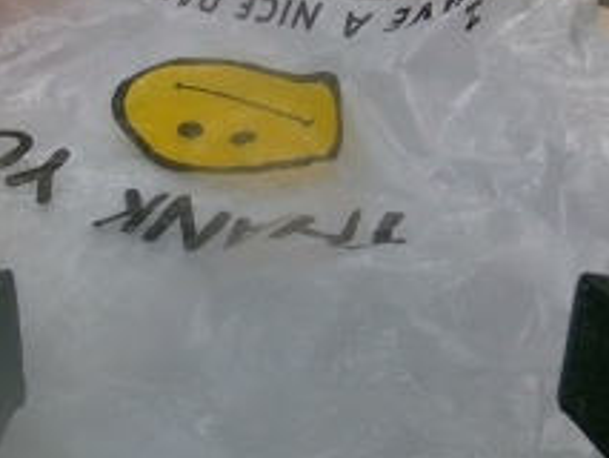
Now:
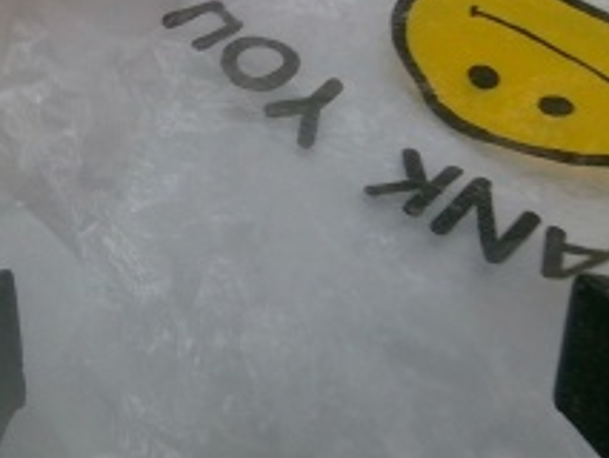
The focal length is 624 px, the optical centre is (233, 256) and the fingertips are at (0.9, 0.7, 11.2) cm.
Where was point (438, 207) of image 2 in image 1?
[149, 222]
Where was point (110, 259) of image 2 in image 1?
out of view
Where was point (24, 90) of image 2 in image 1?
out of view
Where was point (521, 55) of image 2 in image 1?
[217, 110]
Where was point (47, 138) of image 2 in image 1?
out of view
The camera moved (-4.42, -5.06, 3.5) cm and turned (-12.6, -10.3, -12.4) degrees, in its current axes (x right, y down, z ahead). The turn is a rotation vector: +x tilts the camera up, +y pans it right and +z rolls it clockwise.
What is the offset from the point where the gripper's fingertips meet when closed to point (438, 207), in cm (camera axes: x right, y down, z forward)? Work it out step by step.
Same point in image 1: (149, 222)
Lens distortion: small
Without the rotation = (149, 222) rotated by (12.6, 10.3, 12.4) degrees = (285, 76)
Disparity in x = 285 - 438 = -153 px
Pixels from centre = 285 - 233 = 52 px
Depth = (focal length × move right - pixels from centre × move ahead) / disparity = (624 × (-4.42) - 52 × 3.5) / (-153) = (-2758.08 - 182) / (-153) = -2940.08 / (-153) = 19.2 cm
Right of the camera = (x - centre x) × depth / focal length = (438 - 233) × 19.2 / 624 = 6.3 cm
Down from the camera = (y - centre y) × depth / focal length = (207 - 256) × 19.2 / 624 = -1.5 cm
From the fingertips = (right, down, depth) - fingertips = (6.3, -1.5, 19.2) - (0.9, 0.7, 11.2) = (5.4, -2.2, 8.0) cm
Is that point where the fingertips would close? no
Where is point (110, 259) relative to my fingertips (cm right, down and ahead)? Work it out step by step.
Same point in image 1: out of view, so can't triangulate
Depth ≈ 18.8 cm
Right of the camera = (x - centre x) × depth / focal length = (110 - 233) × 18.8 / 624 = -3.7 cm
Down from the camera = (y - centre y) × depth / focal length = (259 - 256) × 18.8 / 624 = 0.1 cm
From the fingertips = (right, down, depth) - fingertips = (-3.7, 0.1, 18.8) - (0.9, 0.7, 11.2) = (-4.6, -0.6, 7.6) cm
Is that point where the fingertips would close? no
